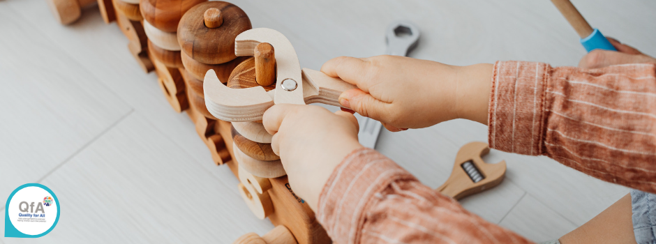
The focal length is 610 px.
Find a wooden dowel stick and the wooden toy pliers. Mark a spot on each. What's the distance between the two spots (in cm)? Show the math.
Wooden dowel stick: at (265, 64), depth ≈ 41.9 cm
Wooden toy pliers: at (285, 82), depth ≈ 43.1 cm
Gap in the image plane ≈ 1.7 cm
Depth gap = 43.1 - 41.9 = 1.2 cm
Total distance = √(gap in the image plane² + depth gap²) = √(1.7² + 1.2²) = 2.1 cm
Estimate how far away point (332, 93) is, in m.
0.447
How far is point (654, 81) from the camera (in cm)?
39.5
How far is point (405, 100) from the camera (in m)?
0.438
